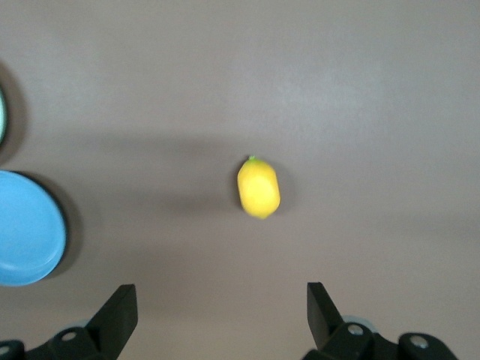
Question: Looking at the picture, what's the actual width of the lemon? (in cm)
Answer: 5.6 centimetres

Question: Which of these is closer to the viewer: the blue plate seen at (32,223) or the lemon?
Answer: the lemon

Question: What is the Euclidean distance between the blue plate seen at (32,223) and the lemon seen at (259,191)? (in cm)
Answer: 38.3 centimetres

Question: Compute the real length of the lemon. (in cm)
Answer: 9.2 centimetres

